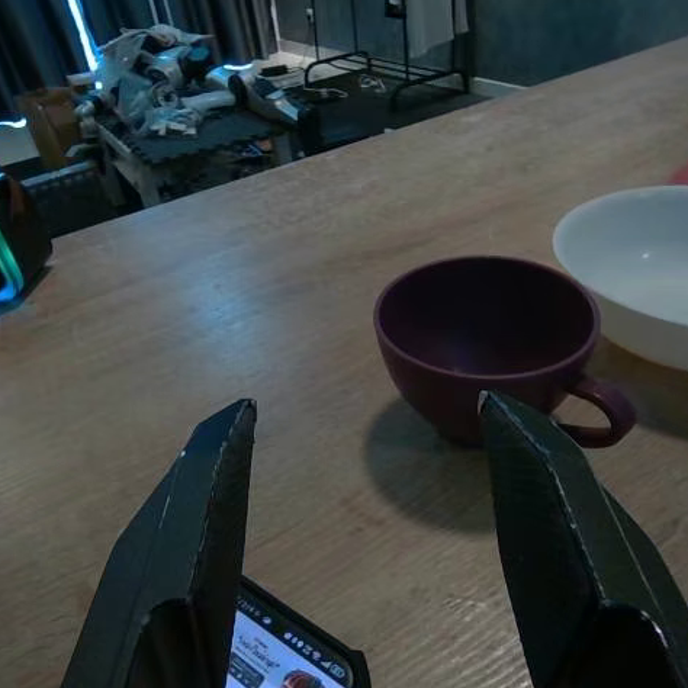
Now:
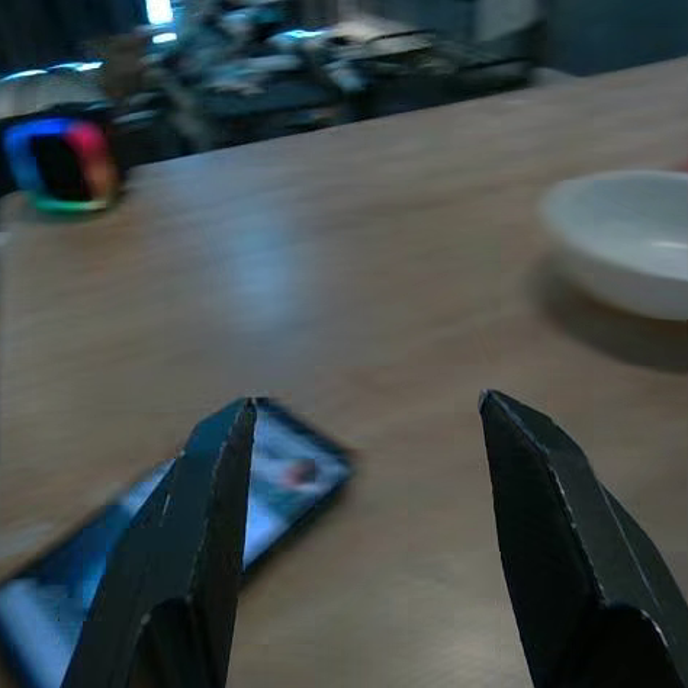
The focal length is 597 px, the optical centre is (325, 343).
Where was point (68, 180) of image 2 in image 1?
out of view
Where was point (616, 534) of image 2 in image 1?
on the gripper
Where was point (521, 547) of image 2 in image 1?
on the gripper
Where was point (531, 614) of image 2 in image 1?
on the gripper
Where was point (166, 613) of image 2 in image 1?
on the gripper
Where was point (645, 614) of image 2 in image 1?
on the gripper
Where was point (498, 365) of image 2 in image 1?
hidden
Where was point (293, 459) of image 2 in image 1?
out of view
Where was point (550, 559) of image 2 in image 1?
on the gripper
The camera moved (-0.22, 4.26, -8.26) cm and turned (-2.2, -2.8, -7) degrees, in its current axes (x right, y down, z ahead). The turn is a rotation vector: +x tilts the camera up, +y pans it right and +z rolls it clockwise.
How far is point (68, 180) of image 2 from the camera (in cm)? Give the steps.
In image 1: out of view, so can't triangulate
Estimated depth ≈ 53.1 cm
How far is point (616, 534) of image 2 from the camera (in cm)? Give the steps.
In image 1: it moves with the camera, so can't triangulate
Estimated depth ≈ 7.4 cm
